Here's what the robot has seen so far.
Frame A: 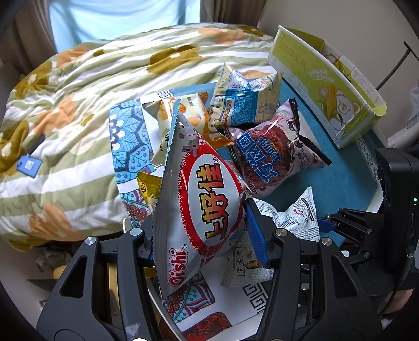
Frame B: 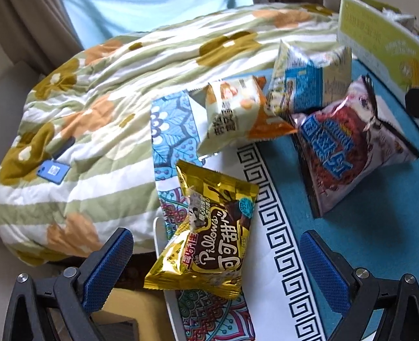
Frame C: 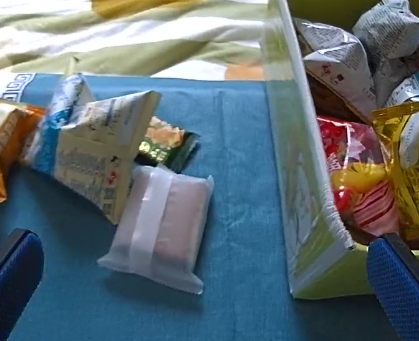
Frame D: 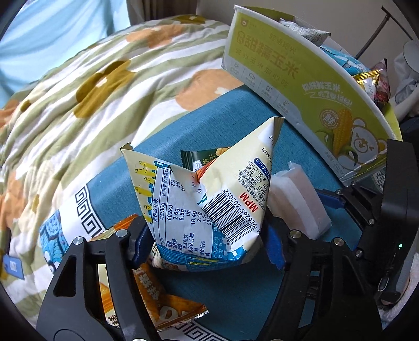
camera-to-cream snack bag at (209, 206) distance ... 85 mm.
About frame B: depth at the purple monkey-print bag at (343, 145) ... 149 mm.
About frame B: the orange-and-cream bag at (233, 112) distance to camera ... 196 mm.
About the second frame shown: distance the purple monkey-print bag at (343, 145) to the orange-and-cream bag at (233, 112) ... 112 mm.
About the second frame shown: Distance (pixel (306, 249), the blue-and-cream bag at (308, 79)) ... 182 mm.
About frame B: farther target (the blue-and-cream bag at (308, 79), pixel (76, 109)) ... Pixel (76, 109).
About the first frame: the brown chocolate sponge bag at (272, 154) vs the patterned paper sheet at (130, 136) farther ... The patterned paper sheet.
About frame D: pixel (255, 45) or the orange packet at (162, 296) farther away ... Pixel (255, 45).
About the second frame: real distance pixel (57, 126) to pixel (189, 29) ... 761 mm.
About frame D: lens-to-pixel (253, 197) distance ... 83 mm.
